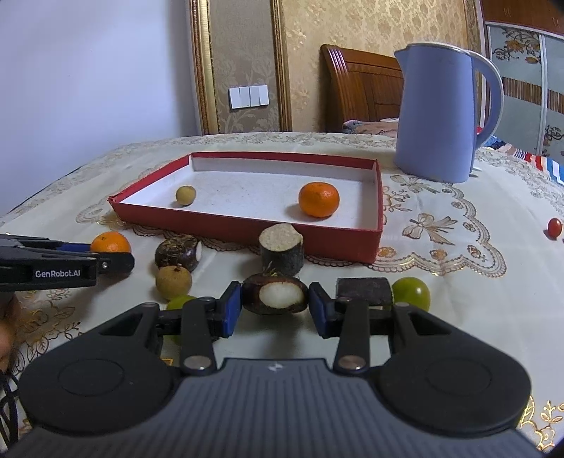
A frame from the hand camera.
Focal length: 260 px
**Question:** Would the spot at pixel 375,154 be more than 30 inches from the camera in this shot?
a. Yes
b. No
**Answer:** b

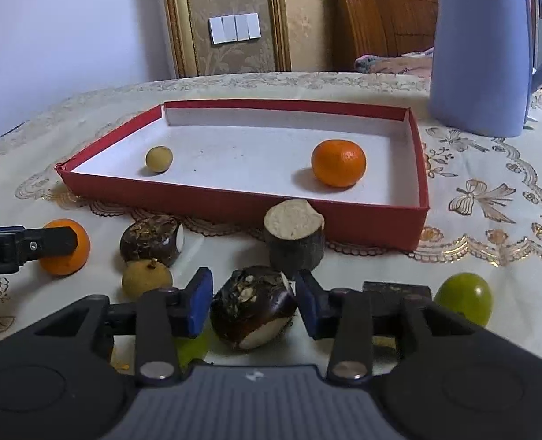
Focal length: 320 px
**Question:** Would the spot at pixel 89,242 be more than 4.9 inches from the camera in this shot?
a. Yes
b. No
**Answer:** a

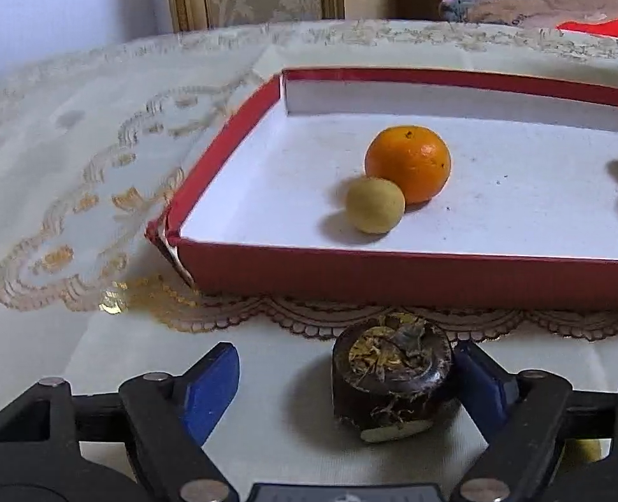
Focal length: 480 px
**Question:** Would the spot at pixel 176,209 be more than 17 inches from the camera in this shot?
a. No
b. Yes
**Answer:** a

